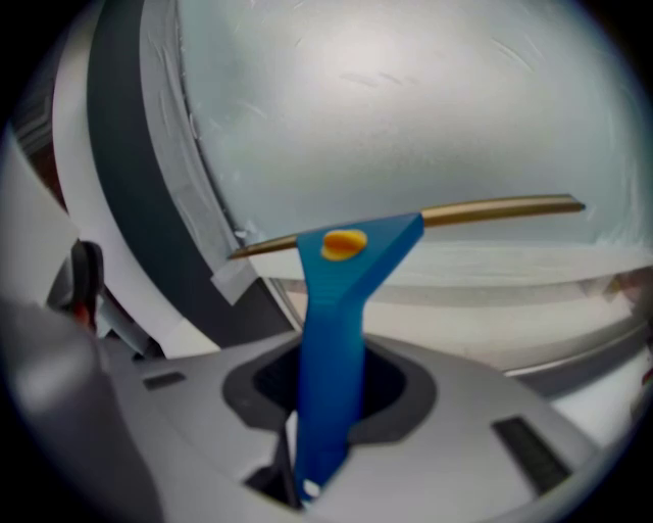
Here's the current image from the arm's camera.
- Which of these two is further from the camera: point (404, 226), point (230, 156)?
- point (230, 156)
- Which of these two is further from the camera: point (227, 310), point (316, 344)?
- point (227, 310)
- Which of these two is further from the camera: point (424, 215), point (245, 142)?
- point (245, 142)
